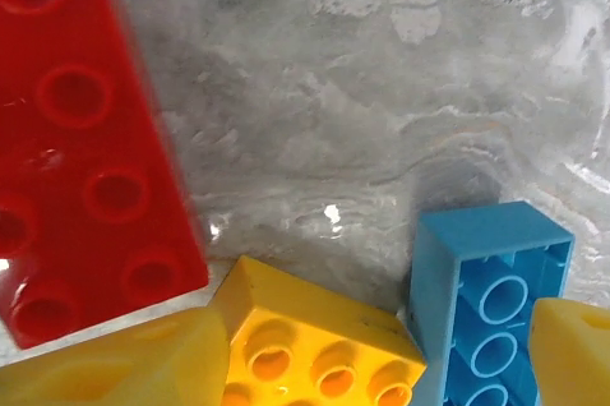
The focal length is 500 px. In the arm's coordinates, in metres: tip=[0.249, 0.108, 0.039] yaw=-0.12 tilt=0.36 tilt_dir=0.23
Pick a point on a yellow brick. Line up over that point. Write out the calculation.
Yellow brick: at (320, 367)
Spot straight below the gripper: (336, 249)
Error right in the image ≈ -0.009 m
Error up in the image ≈ -0.015 m
Image right, in the arm's axes = (cos(yaw), sin(yaw)) = (cos(-0.12), sin(-0.12)) = (0.993, -0.120)
Image up, in the arm's axes = (-sin(yaw), cos(yaw)) = (0.120, 0.993)
Move = error right × image right + error up × image up = -0.009 × (0.993, -0.120) + (-0.015) × (0.120, 0.993) = (-0.011, -0.014) m
New position = tip + move = (0.249, 0.108) + (-0.011, -0.014) = (0.238, 0.094) m
Length of the move = √((-0.011)² + (-0.014)²) = 0.018 m
Lined up before moving (within 0.02 m)? 0.018 < 0.02, so yes
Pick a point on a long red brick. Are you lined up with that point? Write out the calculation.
Long red brick: at (70, 124)
Spot straight below the gripper: (336, 249)
Error right in the image ≈ -0.044 m
Error up in the image ≈ 0.043 m
Image right, in the arm's axes = (cos(yaw), sin(yaw)) = (cos(-0.12), sin(-0.12)) = (0.993, -0.120)
Image up, in the arm's axes = (-sin(yaw), cos(yaw)) = (0.120, 0.993)
Move = error right × image right + error up × image up = -0.044 × (0.993, -0.120) + 0.043 × (0.120, 0.993) = (-0.039, 0.048) m
New position = tip + move = (0.249, 0.108) + (-0.039, 0.048) = (0.210, 0.156) m
Length of the move = √((-0.039)² + 0.048²) = 0.062 m
Lined up (within 0.02 m)? 0.062 ≥ 0.02, so no
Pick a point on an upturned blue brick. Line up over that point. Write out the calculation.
Upturned blue brick: at (485, 328)
Spot straight below the gripper: (336, 249)
Error right in the image ≈ 0.028 m
Error up in the image ≈ -0.015 m
Image right, in the arm's axes = (cos(yaw), sin(yaw)) = (cos(-0.12), sin(-0.12)) = (0.993, -0.120)
Image up, in the arm's axes = (-sin(yaw), cos(yaw)) = (0.120, 0.993)
Move = error right × image right + error up × image up = 0.028 × (0.993, -0.120) + (-0.015) × (0.120, 0.993) = (0.026, -0.018) m
New position = tip + move = (0.249, 0.108) + (0.026, -0.018) = (0.275, 0.090) m
Length of the move = √(0.026² + (-0.018)²) = 0.032 m
Lined up before moving (within 0.02 m)? 0.032 ≥ 0.02, so no
